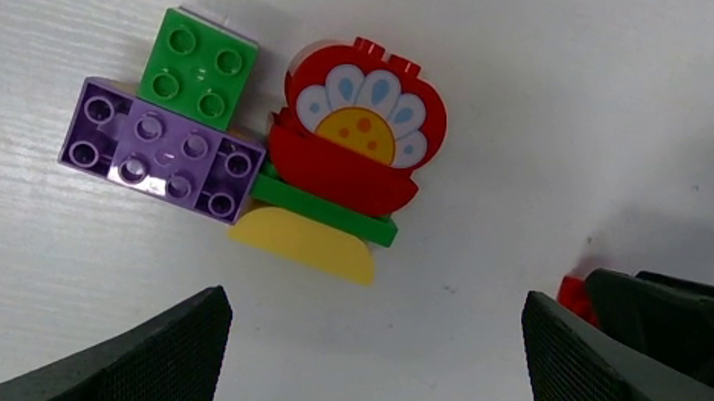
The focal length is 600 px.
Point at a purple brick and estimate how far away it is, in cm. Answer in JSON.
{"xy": [159, 147], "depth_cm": 20.8}
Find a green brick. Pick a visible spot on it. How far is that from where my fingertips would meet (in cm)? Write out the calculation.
Where the fingertips would meet: pixel (373, 298), depth ≈ 14.9 cm
Green brick: pixel (201, 61), depth ≈ 20.1 cm
Ahead = object depth − fingertip depth = 20.1 − 14.9 = 5.2 cm
Right of the fingertips ≈ -6.0 cm
Down from the fingertips ≈ -7.3 cm
Total distance = √(ahead² + right² + down²) = √(5.2² + (-6.0)² + (-7.3)²) = 10.8 cm
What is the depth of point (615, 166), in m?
0.297
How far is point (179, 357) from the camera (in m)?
0.118
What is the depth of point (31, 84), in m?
0.226
